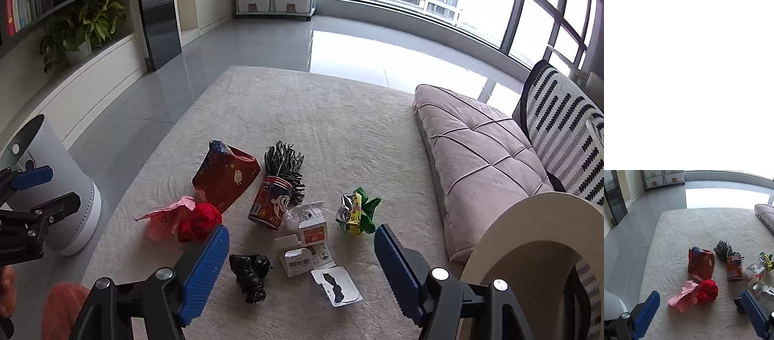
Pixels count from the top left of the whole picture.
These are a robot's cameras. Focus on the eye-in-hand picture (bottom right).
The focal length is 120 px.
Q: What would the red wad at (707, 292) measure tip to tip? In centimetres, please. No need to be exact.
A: roughly 9 centimetres
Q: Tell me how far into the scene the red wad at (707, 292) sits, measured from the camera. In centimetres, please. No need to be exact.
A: roughly 36 centimetres
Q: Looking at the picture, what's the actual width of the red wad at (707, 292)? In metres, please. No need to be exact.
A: roughly 0.06 metres
